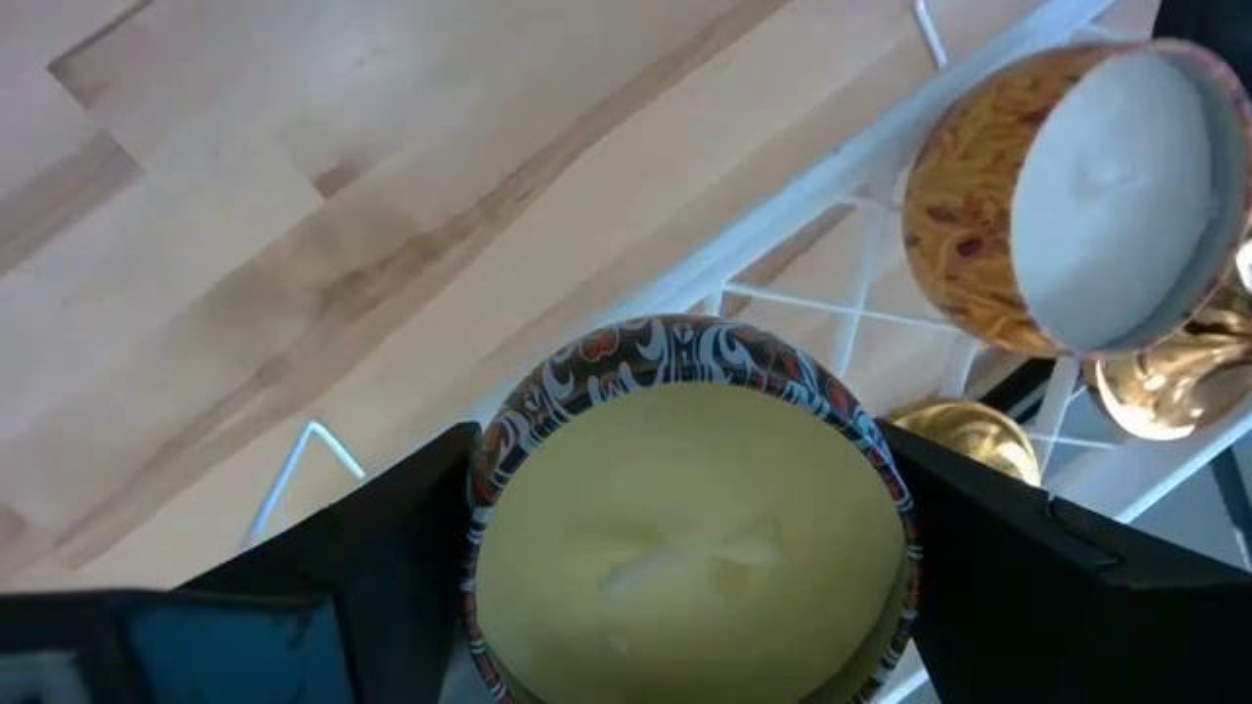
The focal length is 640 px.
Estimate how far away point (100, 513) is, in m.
0.258
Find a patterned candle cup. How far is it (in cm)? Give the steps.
Location: (685, 519)
Endpoints: (472, 509), (912, 509)
Size in the image = 912 − 472 = 440 px
Physical size ≈ 5.7 cm
Depth = focal length × physical size ÷ size in the image = 640 × 5.7 ÷ 440 = 8.3 cm
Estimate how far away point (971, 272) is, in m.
0.123
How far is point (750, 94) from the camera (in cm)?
27.8
